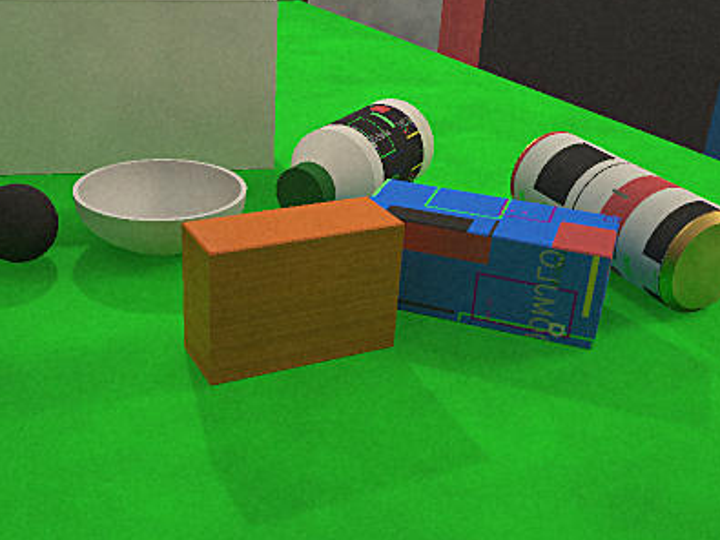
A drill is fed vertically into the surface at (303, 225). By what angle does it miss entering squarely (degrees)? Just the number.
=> 0
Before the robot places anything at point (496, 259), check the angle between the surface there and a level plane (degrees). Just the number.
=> 90
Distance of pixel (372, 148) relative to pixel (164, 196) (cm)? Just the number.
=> 12.0
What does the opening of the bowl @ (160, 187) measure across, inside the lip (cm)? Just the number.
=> 8.5
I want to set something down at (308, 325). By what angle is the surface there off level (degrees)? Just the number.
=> 90
